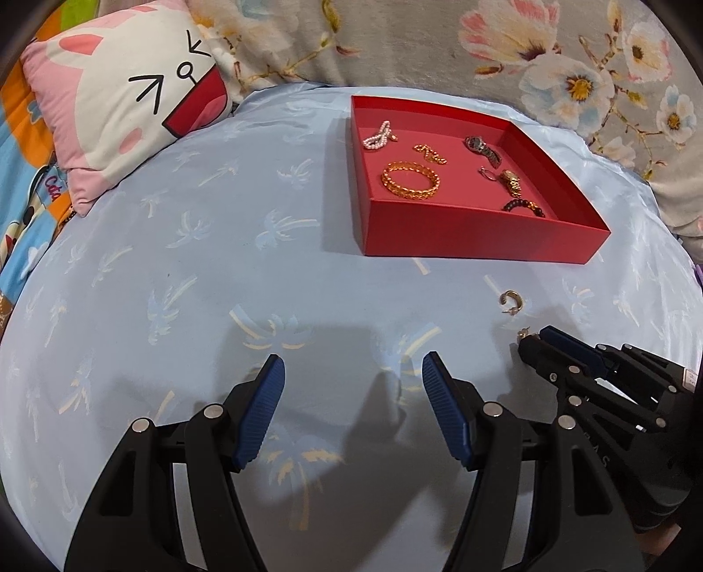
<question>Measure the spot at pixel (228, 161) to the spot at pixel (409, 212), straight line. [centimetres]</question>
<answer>Approximately 23.1 cm.</answer>
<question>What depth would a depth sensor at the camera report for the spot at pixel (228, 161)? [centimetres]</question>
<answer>Approximately 26.6 cm.</answer>
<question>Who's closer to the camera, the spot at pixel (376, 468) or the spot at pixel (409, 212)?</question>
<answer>The spot at pixel (376, 468).</answer>
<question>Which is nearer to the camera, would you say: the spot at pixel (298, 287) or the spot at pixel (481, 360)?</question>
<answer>The spot at pixel (481, 360).</answer>
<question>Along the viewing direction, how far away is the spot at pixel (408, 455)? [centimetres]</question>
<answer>Approximately 11.5 cm.</answer>
